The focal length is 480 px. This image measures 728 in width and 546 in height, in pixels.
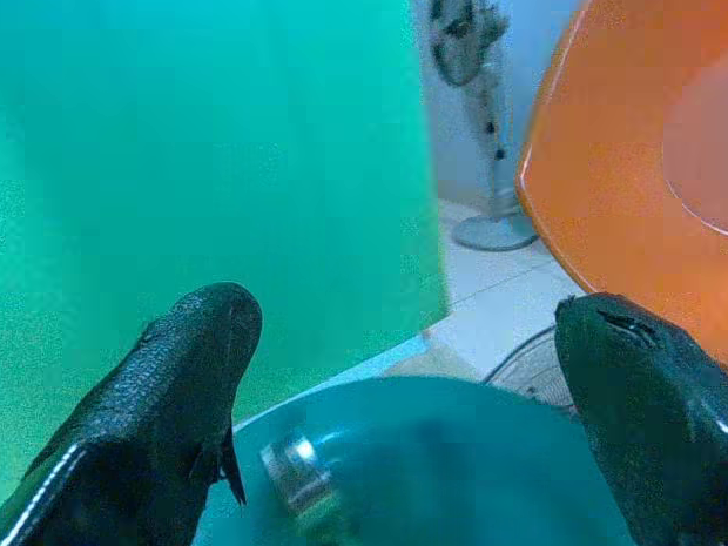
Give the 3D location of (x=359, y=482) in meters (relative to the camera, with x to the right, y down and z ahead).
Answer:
(-0.002, 0.121, 0.278)

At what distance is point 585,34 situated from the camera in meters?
0.238

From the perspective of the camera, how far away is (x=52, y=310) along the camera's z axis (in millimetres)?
276

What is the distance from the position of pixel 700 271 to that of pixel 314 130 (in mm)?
232

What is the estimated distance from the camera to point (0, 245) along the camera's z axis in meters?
0.254

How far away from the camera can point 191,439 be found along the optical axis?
0.238 feet

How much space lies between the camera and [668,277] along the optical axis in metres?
0.251

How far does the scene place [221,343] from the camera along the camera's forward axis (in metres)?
0.083

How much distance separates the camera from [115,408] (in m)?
0.062

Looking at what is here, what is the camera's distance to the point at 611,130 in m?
0.259

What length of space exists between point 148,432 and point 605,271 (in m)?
0.243

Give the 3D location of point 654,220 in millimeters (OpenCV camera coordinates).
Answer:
(161, -29, 264)

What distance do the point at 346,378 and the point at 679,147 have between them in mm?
273

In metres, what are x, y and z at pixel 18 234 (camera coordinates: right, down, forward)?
(-0.183, -0.021, 0.255)

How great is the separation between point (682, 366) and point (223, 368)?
7.1cm

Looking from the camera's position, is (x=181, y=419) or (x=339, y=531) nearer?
(x=181, y=419)

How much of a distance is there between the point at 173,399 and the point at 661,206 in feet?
0.927

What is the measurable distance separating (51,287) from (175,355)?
25.0cm

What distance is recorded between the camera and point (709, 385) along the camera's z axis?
0.064 meters

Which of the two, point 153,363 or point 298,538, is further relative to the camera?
point 298,538

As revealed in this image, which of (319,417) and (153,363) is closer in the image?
(153,363)
